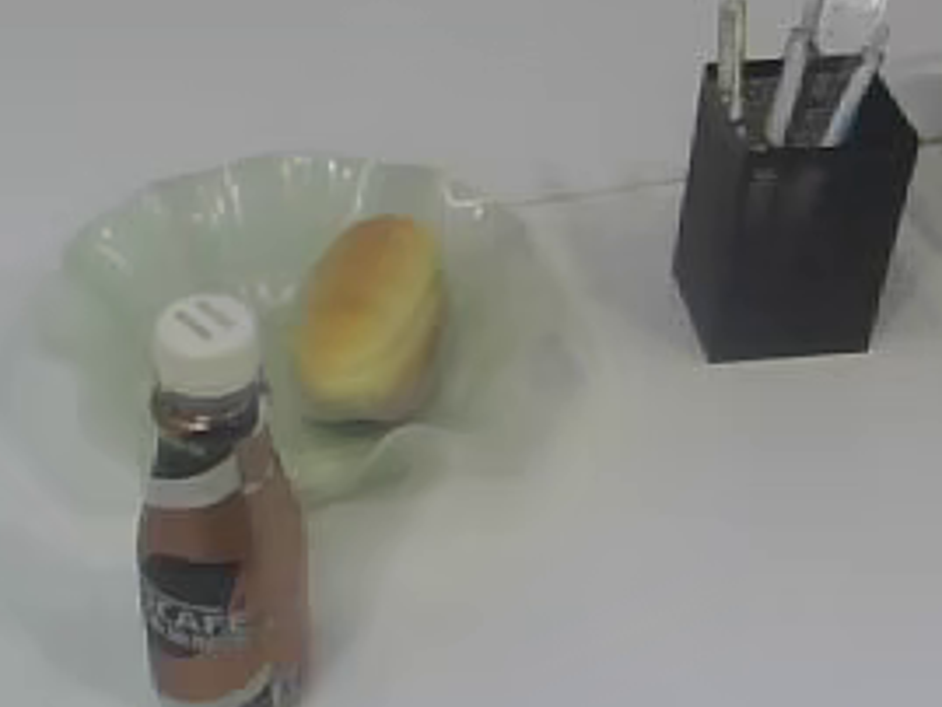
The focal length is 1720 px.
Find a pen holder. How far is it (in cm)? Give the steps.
Pixel: (786, 229)
Edge pixels: (771, 353), (817, 63)
Size in pixels = √((817 - 771)² + (353 - 63)²) = 294 px
Actual size ≈ 12.5 cm
Distance = focal length × actual size / size in pixels = 1720 × 12.5 / 294 = 73.1 cm
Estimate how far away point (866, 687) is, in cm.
61.9
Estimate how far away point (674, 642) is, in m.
0.64
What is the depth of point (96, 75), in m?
0.96
